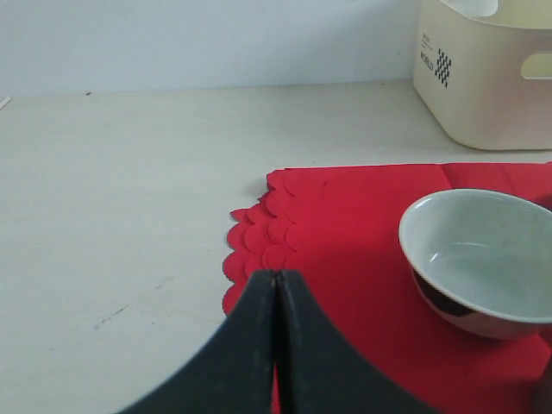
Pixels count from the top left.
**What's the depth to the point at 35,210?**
428 millimetres

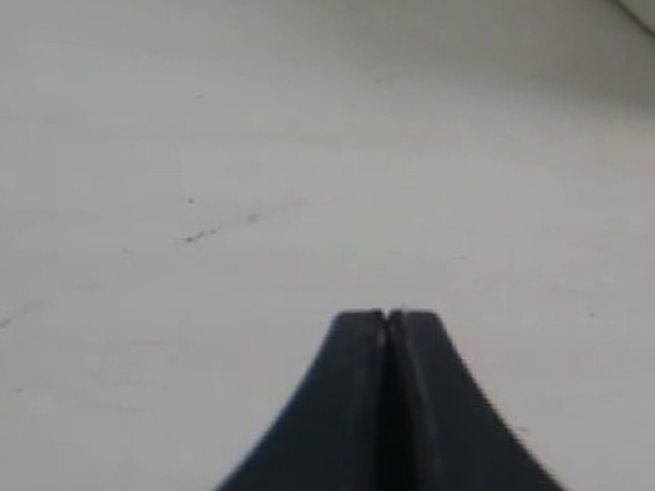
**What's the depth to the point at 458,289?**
370 millimetres

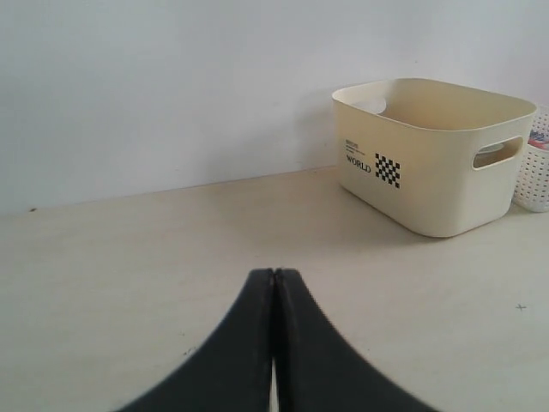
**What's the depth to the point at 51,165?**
639 millimetres

